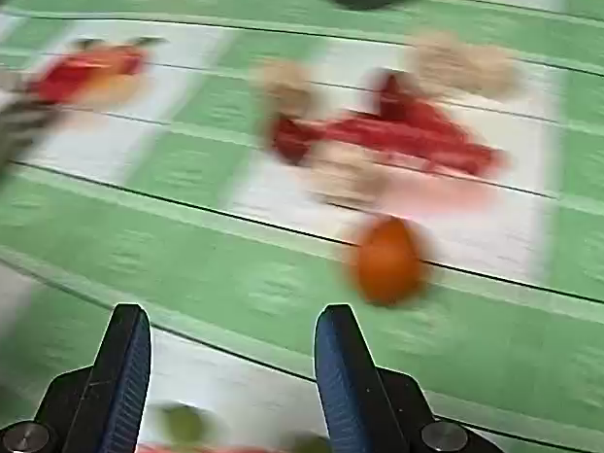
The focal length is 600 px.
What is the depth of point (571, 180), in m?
0.23
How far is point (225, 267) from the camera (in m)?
0.24
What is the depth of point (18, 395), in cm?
21.1
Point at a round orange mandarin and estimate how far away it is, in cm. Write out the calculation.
Location: (388, 258)
Opposite edges: (386, 215), (386, 307)
Apparent size = 307 - 215 = 92 px
Real size ≈ 3.2 cm
Distance from the camera = focal length × real size / apparent size = 600 × 3.2 / 92 = 20.9 cm
